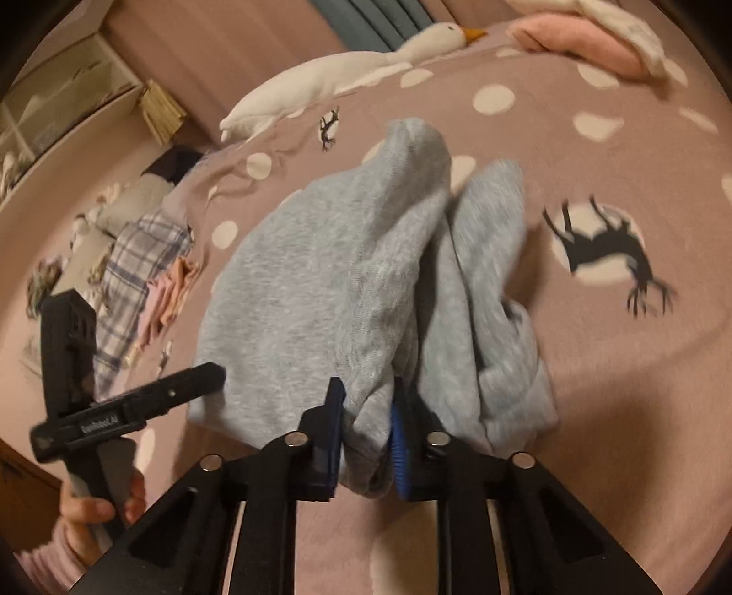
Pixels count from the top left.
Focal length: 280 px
How far away does point <153, 214> sit from the point where this was shot? approximately 0.920 m
What's the camera depth reading for point <232, 135>? approximately 0.647 m
What's the distance between point <232, 135> and point <153, 214>? approximately 0.608 m
How far does the camera sit from point <284, 165>? approximately 0.554 m
How far off is point <188, 390> from point <273, 193>? approximately 0.526 m
Give me the range from the camera to point <273, 193>. approximately 0.555 m
Point <296, 211> — depth? approximately 0.209 m
Please estimate how far point <136, 347> lies from point <296, 211>. approximately 0.729 m
